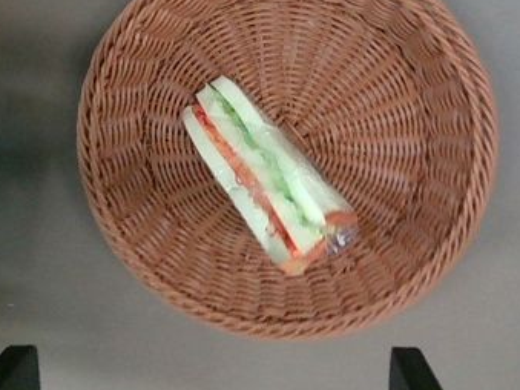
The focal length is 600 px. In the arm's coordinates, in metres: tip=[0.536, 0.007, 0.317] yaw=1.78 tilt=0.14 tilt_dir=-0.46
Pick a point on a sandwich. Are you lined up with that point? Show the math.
Sandwich: at (267, 177)
Going straight down, the gripper lands at: (274, 143)
Gap right in the picture ≈ -0.004 m
Gap up in the picture ≈ -0.018 m
Picture right, in the arm's axes = (cos(yaw), sin(yaw)) = (cos(1.78), sin(1.78)) = (-0.208, 0.978)
Picture up, in the arm's axes = (-sin(yaw), cos(yaw)) = (-0.978, -0.208)
Move = gap right · picture right + gap up · picture up = -0.004 · (-0.208, 0.978) + (-0.018) · (-0.978, -0.208) = (0.018, 0.000) m
New position = tip + move = (0.536, 0.007) + (0.018, 0.000) = (0.554, 0.007) m
Distance to move = √(0.018² + 0.000²) = 0.018 m
Lined up (within 0.02 m)? 0.018 < 0.02, so yes
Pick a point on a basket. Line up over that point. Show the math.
Basket: at (138, 19)
Going straight down, the gripper lands at: (274, 143)
Gap right in the picture ≈ -0.091 m
Gap up in the picture ≈ 0.081 m
Picture right, in the arm's axes = (cos(yaw), sin(yaw)) = (cos(1.78), sin(1.78)) = (-0.208, 0.978)
Picture up, in the arm's axes = (-sin(yaw), cos(yaw)) = (-0.978, -0.208)
Move = gap right · picture right + gap up · picture up = -0.091 · (-0.208, 0.978) + 0.081 · (-0.978, -0.208) = (-0.060, -0.106) m
New position = tip + move = (0.536, 0.007) + (-0.060, -0.106) = (0.476, -0.099) m
Distance to move = √((-0.060)² + (-0.106)²) = 0.122 m
Already lined up (within 0.02 m)? 0.122 ≥ 0.02, so no
